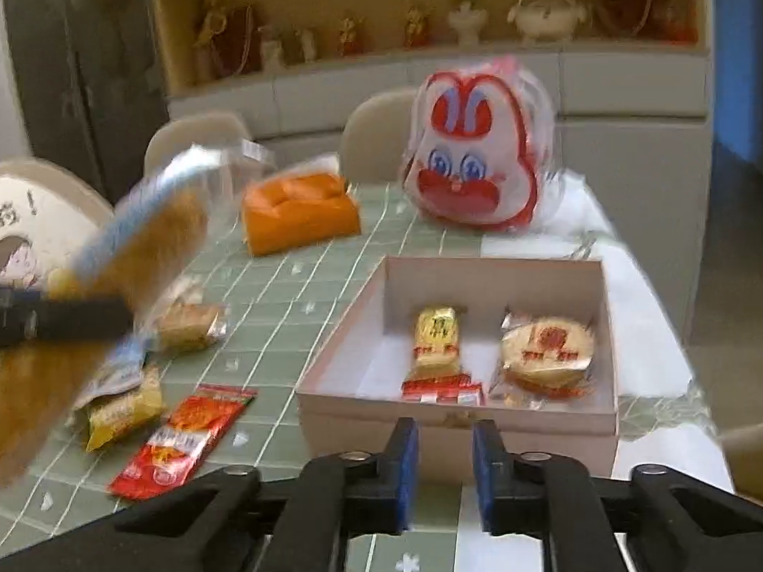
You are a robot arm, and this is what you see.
The long biscuit-stick pack at (28, 389) and the orange tissue box at (311, 208) differ in depth, and the closer of them is the long biscuit-stick pack.
The actual length of the orange tissue box at (311, 208) is close to 5.8 in.
